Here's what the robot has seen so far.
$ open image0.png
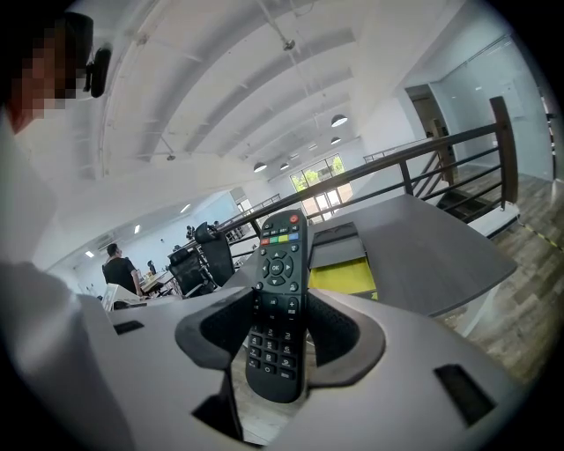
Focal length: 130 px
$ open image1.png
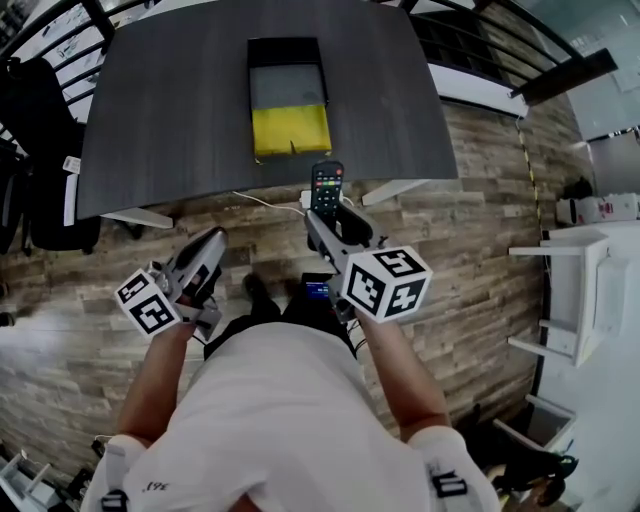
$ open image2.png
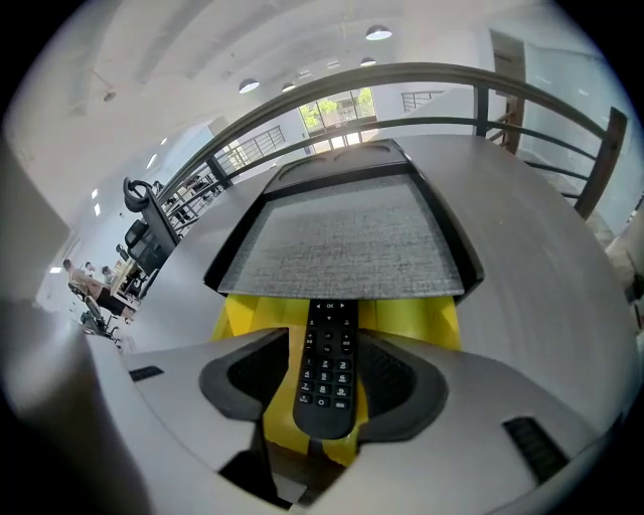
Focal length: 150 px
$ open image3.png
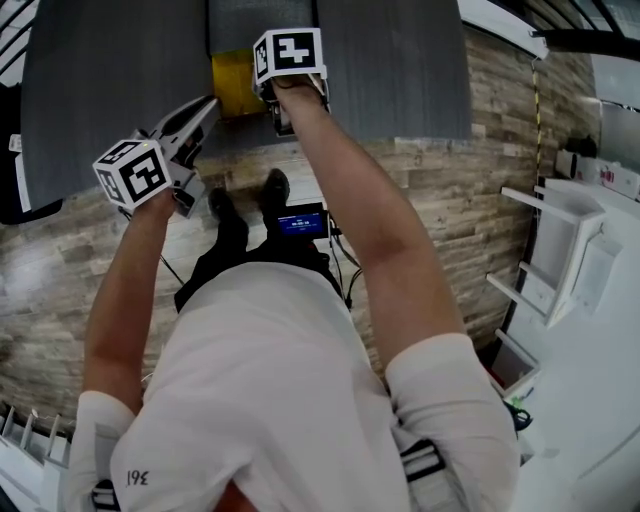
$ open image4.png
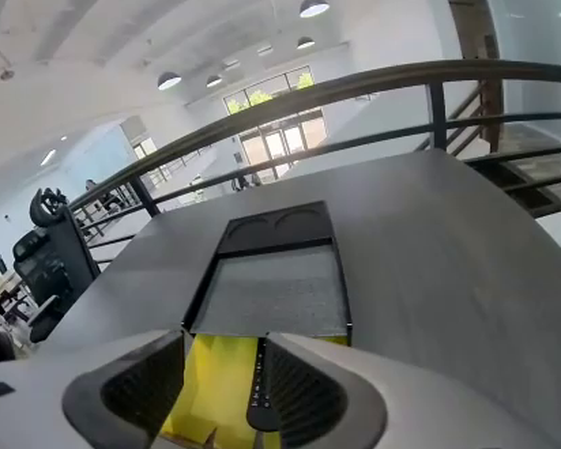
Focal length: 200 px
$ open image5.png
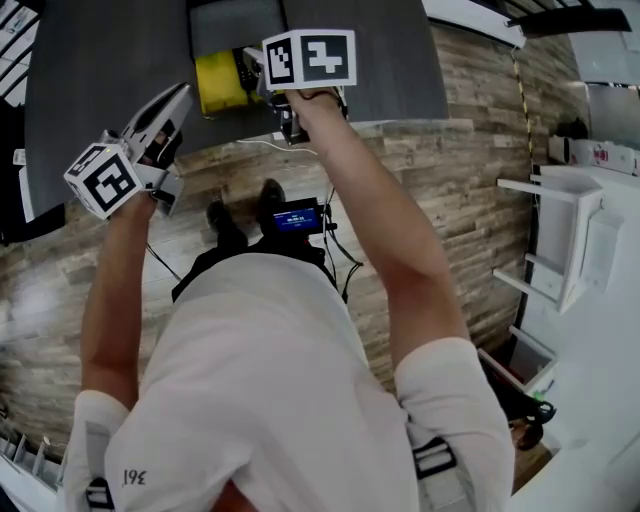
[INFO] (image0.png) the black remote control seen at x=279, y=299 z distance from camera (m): 0.09
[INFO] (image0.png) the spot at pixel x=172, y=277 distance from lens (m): 1.63
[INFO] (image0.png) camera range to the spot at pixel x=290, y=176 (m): 6.74
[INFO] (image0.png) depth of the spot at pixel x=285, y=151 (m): 5.96
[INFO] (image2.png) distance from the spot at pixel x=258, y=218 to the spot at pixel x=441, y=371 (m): 0.21
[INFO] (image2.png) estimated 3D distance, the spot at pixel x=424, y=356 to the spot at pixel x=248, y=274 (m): 0.13
